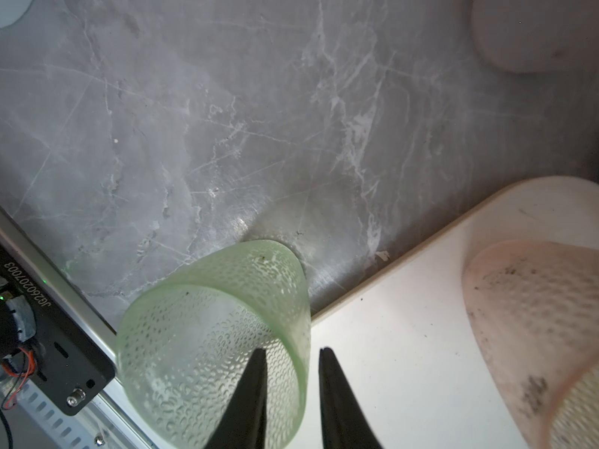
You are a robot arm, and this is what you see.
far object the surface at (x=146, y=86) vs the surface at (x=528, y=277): the surface at (x=146, y=86)
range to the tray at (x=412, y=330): 15.6 cm
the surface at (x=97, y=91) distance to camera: 15.5 cm
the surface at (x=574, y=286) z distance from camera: 7.8 cm
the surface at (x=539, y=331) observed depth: 7.7 cm
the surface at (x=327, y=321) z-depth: 16.4 cm
